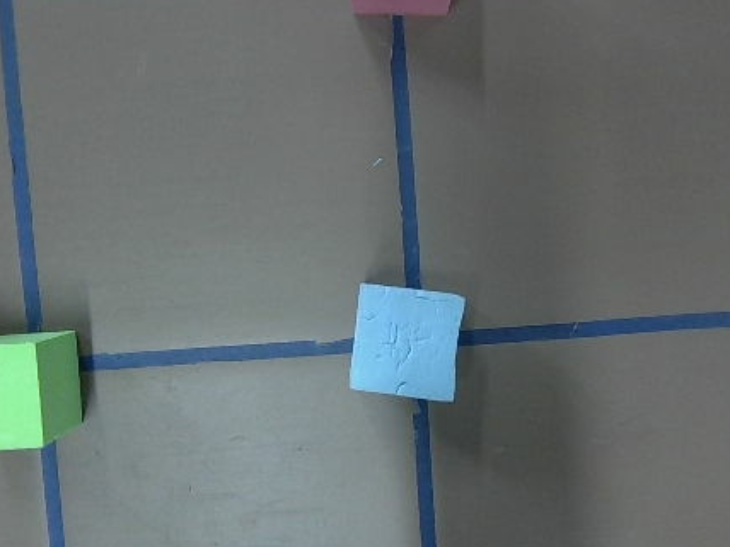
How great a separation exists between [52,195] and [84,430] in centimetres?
15.6

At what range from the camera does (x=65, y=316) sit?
521 millimetres

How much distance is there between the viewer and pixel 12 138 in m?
0.516

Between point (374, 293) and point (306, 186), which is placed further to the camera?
point (306, 186)

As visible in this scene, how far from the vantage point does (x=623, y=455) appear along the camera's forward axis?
0.511m

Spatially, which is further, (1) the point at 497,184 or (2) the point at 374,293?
(1) the point at 497,184

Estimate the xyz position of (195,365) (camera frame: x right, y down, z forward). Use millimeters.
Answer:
(-112, 61, 520)

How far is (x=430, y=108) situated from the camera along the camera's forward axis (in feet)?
1.674

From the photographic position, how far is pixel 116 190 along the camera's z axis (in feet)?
1.696

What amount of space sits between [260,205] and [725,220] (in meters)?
0.298

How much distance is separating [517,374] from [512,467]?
0.063m

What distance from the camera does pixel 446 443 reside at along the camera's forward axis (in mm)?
516

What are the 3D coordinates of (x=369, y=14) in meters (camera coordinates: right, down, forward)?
(0.003, -0.165, 0.509)

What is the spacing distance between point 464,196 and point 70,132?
10.16 inches

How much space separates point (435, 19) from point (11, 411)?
0.353m

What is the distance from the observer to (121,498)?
524 millimetres

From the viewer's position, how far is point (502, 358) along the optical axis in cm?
51.4

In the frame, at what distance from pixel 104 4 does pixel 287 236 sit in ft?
0.614

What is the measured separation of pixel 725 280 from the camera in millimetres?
500

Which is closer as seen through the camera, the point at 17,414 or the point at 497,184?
the point at 17,414

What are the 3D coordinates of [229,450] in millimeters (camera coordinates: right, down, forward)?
(-90, 118, 521)
